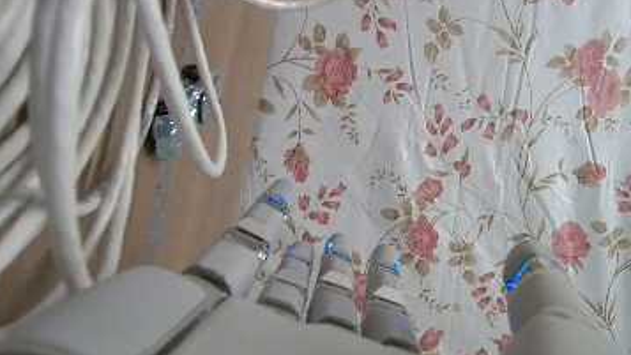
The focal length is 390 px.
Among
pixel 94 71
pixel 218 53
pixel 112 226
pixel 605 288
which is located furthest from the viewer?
pixel 605 288

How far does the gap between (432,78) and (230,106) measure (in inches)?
11.45

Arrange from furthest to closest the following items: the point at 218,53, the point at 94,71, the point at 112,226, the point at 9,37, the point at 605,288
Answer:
the point at 605,288
the point at 218,53
the point at 112,226
the point at 94,71
the point at 9,37

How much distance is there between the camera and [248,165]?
0.550 meters

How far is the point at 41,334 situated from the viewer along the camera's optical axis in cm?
6.0

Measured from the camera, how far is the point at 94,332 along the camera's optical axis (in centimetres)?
6.2

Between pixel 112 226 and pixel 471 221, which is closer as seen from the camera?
pixel 112 226

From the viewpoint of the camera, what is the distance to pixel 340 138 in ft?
1.809

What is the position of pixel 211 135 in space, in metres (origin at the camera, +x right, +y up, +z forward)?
(-0.086, 0.031, 0.353)

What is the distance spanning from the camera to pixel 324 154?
1.809 ft

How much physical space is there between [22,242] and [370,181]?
45.5 cm

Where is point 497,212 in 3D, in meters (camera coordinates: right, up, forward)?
(0.267, -0.047, 0.547)

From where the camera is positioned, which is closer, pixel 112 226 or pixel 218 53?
pixel 112 226

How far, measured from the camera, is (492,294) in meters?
0.545

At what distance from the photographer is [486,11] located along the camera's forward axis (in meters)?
0.551

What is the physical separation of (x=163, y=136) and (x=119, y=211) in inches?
2.74

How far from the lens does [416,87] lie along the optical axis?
21.72 inches

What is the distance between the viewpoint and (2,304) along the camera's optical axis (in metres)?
0.138

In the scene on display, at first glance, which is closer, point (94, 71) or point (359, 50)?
point (94, 71)

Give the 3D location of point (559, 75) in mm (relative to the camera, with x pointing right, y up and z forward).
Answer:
(347, 134, 546)

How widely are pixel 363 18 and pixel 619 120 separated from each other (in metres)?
0.393

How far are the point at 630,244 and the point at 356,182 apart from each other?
0.425 m

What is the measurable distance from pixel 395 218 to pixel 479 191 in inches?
5.08
